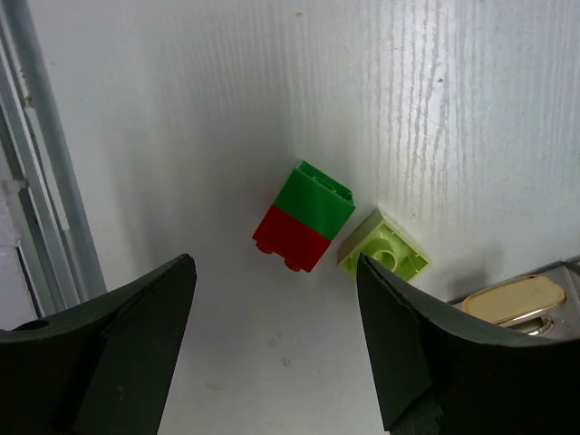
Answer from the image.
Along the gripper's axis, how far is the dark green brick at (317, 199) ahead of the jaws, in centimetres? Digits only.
2.4
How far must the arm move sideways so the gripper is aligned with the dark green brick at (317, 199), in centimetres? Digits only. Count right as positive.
1.8
